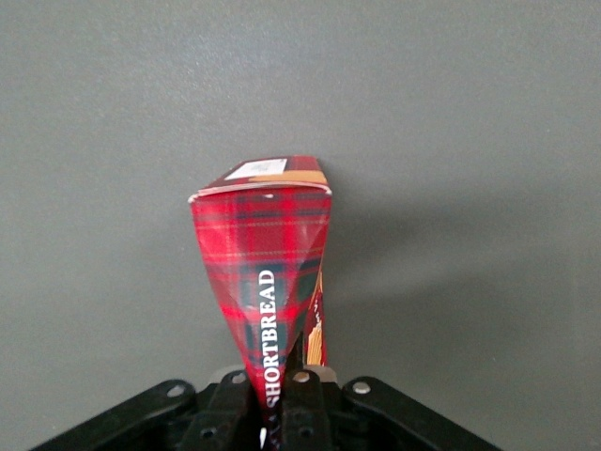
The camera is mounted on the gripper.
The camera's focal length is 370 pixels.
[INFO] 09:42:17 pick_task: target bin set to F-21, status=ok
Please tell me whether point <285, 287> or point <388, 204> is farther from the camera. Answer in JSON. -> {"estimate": "point <388, 204>"}
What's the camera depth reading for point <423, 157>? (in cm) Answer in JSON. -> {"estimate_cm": 20.5}
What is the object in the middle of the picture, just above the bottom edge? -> It is a red tartan shortbread box.
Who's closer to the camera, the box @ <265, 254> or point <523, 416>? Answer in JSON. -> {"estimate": "box @ <265, 254>"}
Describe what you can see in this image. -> A red plaid shortbread box is held between the black fingers of a gripper, in front of a plain grey surface.
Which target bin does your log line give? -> F-21
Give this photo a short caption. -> Tartan shortbread box in a gripper
